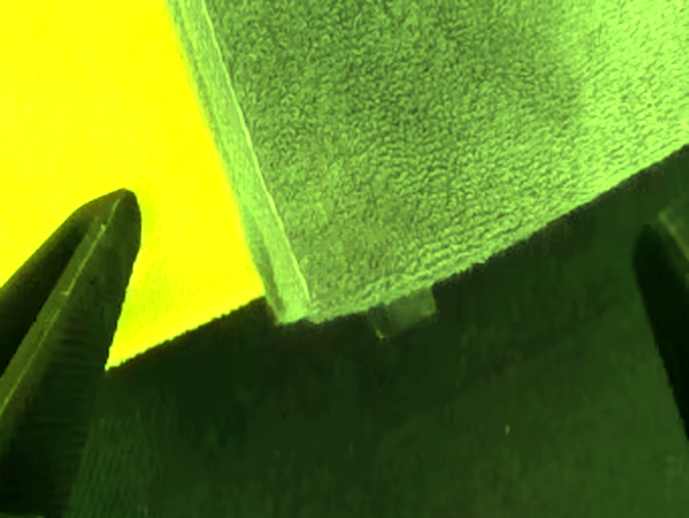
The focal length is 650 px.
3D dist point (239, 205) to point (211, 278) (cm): 1.7
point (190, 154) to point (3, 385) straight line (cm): 6.4
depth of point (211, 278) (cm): 13.8
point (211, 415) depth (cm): 14.9
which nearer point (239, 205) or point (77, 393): point (77, 393)
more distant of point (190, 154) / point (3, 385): point (190, 154)
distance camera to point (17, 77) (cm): 11.5
